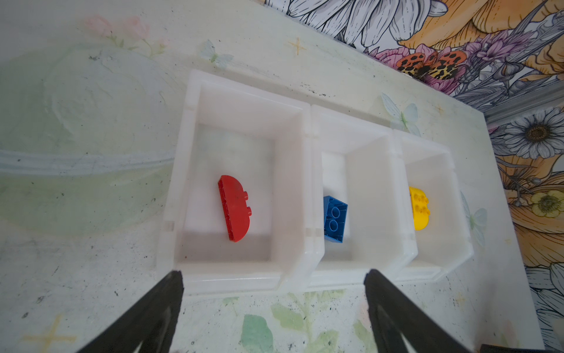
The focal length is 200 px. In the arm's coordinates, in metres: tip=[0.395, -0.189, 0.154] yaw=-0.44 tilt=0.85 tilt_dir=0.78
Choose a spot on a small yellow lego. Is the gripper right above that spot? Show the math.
Small yellow lego: pixel (420, 201)
Spot straight below the gripper: (226, 259)
Error right in the picture ≈ 0.274 m
Error up in the picture ≈ 0.069 m
Picture right, in the arm's axes = (cos(yaw), sin(yaw)) = (cos(-0.44), sin(-0.44)) = (0.905, -0.426)
Picture up, in the arm's axes = (-sin(yaw), cos(yaw)) = (0.426, 0.905)
Move = error right × picture right + error up × picture up = 0.274 × (0.905, -0.426) + 0.069 × (0.426, 0.905) = (0.277, -0.054) m
Target = tip + move = (0.395, -0.189) + (0.277, -0.054) = (0.672, -0.243) m
Length of the move = √(0.277² + (-0.054)²) = 0.282 m
Lined up (within 0.02 m)? 0.282 ≥ 0.02, so no
